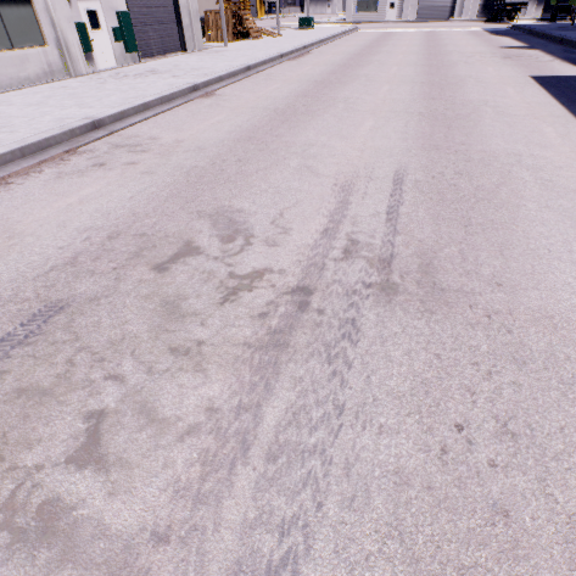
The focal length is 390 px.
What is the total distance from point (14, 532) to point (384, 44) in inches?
1259

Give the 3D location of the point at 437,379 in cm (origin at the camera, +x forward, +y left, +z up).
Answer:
(278, -110, -68)

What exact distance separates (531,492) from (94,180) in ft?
23.1

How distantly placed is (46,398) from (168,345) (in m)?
0.92

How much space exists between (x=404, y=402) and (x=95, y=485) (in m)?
2.01

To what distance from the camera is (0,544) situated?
1.96m

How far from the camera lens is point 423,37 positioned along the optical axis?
1275 inches

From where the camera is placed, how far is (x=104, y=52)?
59.4 feet

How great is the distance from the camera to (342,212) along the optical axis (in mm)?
5272

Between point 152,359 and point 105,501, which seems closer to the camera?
point 105,501

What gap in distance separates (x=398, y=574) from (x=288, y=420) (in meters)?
1.06

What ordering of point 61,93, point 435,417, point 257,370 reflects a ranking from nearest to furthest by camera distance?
point 435,417, point 257,370, point 61,93

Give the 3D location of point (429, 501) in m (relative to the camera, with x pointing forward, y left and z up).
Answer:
(2.05, -0.78, -1.19)

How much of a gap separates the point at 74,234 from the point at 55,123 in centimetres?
550

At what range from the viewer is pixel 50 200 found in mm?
5967

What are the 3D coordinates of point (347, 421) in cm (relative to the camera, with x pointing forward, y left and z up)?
(251, -40, -90)

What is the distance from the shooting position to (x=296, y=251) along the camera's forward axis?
444 cm

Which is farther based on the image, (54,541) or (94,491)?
(94,491)

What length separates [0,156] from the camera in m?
7.13

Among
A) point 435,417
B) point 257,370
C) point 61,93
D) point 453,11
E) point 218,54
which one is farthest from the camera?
point 453,11

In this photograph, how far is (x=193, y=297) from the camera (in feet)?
12.3

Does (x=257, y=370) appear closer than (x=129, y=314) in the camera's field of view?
Yes

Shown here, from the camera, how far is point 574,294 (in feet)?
11.8
